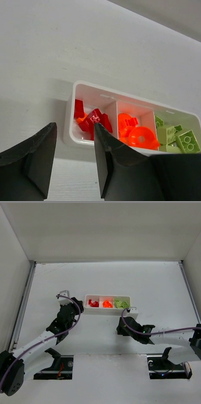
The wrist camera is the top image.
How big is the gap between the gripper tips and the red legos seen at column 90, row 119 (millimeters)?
About 142mm
